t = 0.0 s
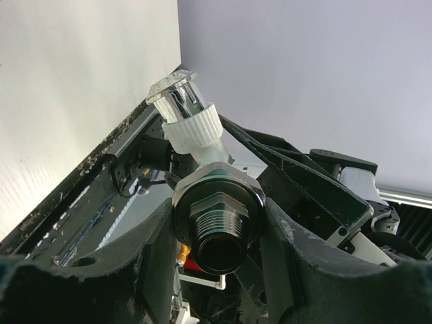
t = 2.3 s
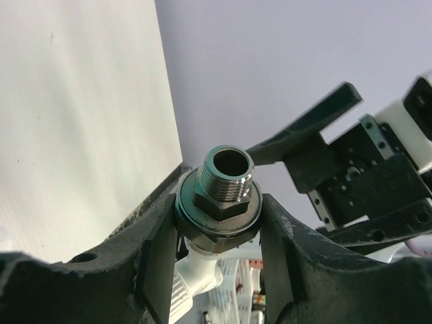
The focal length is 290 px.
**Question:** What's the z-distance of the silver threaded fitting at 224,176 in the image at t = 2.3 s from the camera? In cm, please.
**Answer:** Depth: 11.0 cm.

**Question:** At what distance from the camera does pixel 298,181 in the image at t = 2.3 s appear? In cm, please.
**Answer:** I'd estimate 28.6 cm.

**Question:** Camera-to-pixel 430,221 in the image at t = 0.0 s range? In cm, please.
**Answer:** 307.4 cm or so.

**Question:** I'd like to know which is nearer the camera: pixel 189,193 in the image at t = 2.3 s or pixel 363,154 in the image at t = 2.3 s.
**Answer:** Pixel 189,193 in the image at t = 2.3 s is the nearer one.

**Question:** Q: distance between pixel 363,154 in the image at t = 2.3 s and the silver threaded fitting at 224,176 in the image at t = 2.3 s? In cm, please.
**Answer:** Around 19.4 cm, point to point.

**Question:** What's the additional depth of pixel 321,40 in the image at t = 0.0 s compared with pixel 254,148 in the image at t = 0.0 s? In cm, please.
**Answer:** 44.3 cm farther.

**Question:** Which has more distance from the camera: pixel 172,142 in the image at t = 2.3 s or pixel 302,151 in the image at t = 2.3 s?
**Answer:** Pixel 172,142 in the image at t = 2.3 s, it's more distant.

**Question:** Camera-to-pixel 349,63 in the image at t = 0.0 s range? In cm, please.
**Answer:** Maybe 66.2 cm.

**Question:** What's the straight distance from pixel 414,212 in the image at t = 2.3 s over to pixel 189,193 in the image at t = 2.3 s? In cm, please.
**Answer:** That's roughly 17.2 cm.

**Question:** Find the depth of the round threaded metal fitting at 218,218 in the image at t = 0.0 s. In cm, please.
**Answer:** The camera is 11.0 cm from the round threaded metal fitting at 218,218 in the image at t = 0.0 s.

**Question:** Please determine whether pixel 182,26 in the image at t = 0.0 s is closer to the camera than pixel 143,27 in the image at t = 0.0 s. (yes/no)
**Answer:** No

